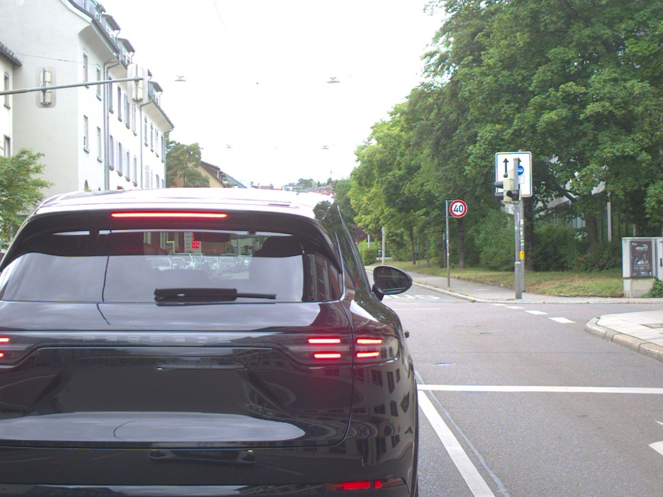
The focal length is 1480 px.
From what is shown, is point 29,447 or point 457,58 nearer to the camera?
point 29,447

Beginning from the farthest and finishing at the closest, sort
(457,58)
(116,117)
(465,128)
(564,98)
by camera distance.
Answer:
1. (116,117)
2. (465,128)
3. (457,58)
4. (564,98)

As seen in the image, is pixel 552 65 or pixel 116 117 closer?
pixel 552 65

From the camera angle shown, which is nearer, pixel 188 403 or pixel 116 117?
pixel 188 403

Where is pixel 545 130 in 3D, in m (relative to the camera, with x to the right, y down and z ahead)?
(6.11, -3.34, 42.31)

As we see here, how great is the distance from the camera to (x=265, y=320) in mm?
5358

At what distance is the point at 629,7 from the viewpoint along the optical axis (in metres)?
45.0

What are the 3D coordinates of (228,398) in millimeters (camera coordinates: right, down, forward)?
(-371, 538, 5343)

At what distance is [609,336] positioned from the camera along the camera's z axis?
2092cm

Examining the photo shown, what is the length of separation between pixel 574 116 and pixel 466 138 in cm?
1490

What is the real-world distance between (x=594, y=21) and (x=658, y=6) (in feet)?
8.56

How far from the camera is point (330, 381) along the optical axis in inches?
211

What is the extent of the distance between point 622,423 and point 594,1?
99.6ft

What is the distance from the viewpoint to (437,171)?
62.0 metres

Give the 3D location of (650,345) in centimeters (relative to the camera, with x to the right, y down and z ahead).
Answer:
(396, 120, 1846)

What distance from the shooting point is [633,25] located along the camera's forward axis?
42.0 m

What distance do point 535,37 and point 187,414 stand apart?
3877 cm

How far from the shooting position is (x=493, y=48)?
52.3 m

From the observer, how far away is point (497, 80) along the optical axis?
44.4 m

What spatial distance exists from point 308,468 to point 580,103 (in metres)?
41.1

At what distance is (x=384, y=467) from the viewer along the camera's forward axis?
537cm

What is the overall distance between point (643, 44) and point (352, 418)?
1479 inches

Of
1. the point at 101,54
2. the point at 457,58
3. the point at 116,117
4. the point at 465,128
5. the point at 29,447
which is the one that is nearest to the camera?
the point at 29,447
